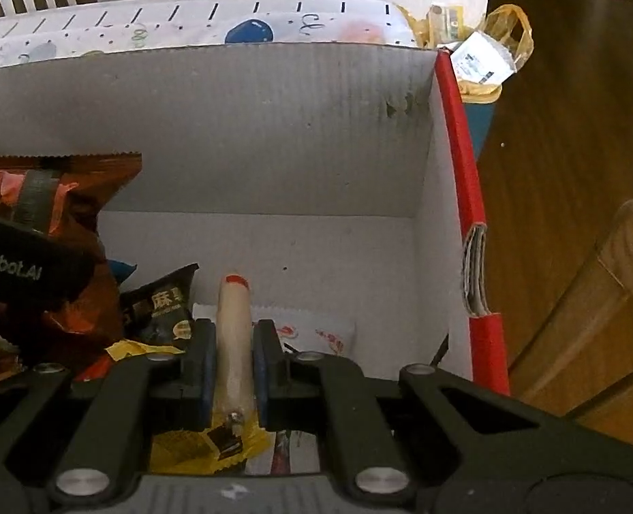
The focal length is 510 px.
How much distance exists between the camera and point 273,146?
231 millimetres

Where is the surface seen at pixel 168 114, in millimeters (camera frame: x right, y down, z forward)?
(-66, -64, 217)

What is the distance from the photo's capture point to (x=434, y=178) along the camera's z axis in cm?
20.3

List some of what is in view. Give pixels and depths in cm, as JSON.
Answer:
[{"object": "table", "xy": [80, 26], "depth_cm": 39.9}, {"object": "black snack packet", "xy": [164, 305], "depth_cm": 21.0}]

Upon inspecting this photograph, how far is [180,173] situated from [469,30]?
1.011 meters

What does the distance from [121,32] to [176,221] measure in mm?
219

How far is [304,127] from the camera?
0.721 ft

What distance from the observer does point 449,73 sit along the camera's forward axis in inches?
6.91

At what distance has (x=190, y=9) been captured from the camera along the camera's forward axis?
1.312 feet

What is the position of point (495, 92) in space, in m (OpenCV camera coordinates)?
(0.384, -0.330, 0.983)

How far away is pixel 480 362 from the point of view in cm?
11.9

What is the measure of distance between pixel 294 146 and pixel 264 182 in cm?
2.9

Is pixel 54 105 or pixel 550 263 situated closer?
pixel 54 105

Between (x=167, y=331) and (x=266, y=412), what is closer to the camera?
(x=266, y=412)

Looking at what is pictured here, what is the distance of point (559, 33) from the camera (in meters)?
1.630

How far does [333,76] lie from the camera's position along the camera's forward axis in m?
0.198

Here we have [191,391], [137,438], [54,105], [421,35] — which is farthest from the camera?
[421,35]

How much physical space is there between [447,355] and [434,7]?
1083 mm
